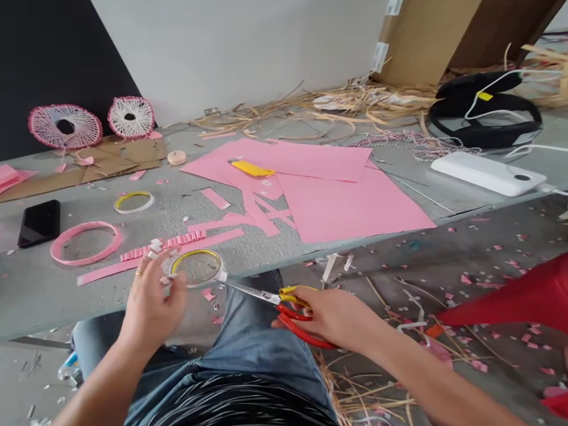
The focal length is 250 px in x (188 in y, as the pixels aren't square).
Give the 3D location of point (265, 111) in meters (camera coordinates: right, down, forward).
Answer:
(-0.071, -0.462, 0.892)

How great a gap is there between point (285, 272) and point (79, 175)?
3.453 ft

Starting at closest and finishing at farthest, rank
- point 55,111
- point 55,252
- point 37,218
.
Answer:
point 55,252
point 37,218
point 55,111

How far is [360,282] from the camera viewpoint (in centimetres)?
124.1

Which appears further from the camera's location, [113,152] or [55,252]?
[113,152]

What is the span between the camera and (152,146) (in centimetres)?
75.1

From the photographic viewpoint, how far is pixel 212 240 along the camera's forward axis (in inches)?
16.70

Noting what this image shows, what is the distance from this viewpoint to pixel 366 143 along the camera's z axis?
67.2 centimetres

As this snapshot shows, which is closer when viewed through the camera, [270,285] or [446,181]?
[446,181]

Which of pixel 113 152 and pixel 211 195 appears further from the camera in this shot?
pixel 113 152

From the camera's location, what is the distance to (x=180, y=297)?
0.27 m

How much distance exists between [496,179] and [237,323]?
0.60 meters

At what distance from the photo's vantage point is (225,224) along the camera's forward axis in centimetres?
46.1

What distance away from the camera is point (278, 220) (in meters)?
0.46

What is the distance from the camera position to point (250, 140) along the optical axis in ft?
2.42

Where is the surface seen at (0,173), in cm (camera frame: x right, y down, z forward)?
(-88.7, -17.0, 66.1)

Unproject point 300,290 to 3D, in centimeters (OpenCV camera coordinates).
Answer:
(2.1, 13.8, 33.7)

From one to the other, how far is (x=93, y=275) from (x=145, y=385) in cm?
32.7

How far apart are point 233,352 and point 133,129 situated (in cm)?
88.7

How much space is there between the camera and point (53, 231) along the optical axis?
461mm

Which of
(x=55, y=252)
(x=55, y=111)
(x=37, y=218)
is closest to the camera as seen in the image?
(x=55, y=252)

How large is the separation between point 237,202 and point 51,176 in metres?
0.61

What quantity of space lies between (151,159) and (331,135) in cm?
50.9
